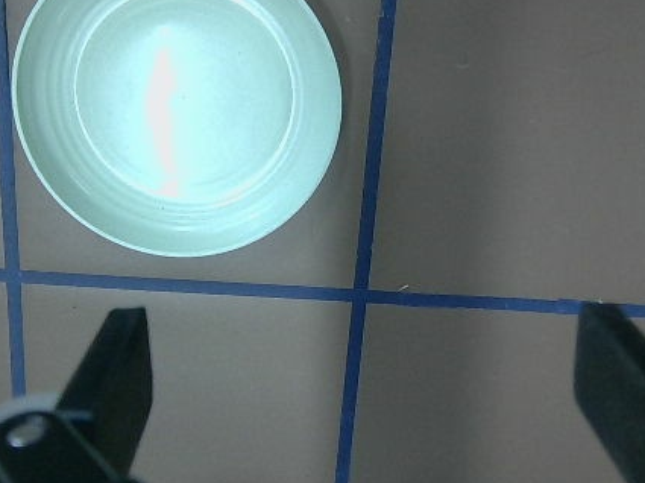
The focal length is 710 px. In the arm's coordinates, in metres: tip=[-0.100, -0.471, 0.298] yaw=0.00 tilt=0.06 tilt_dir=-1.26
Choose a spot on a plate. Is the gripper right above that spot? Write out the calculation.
Plate: pixel (179, 104)
Going straight down, the gripper lands at: (332, 92)
Error right in the picture ≈ -0.095 m
Error up in the picture ≈ -0.007 m
Picture right, in the arm's axes = (cos(yaw), sin(yaw)) = (cos(0.00), sin(0.00)) = (1.000, 0.000)
Picture up, in the arm's axes = (-sin(yaw), cos(yaw)) = (0.000, 1.000)
Move = error right × picture right + error up × picture up = -0.095 × (1.000, 0.000) + (-0.007) × (0.000, 1.000) = (-0.095, -0.007) m
Goal = tip + move = (-0.100, -0.471) + (-0.095, -0.007) = (-0.195, -0.478) m
Length of the move = √((-0.095)² + (-0.007)²) = 0.095 m
Lined up (within 0.02 m)? 0.095 ≥ 0.02, so no
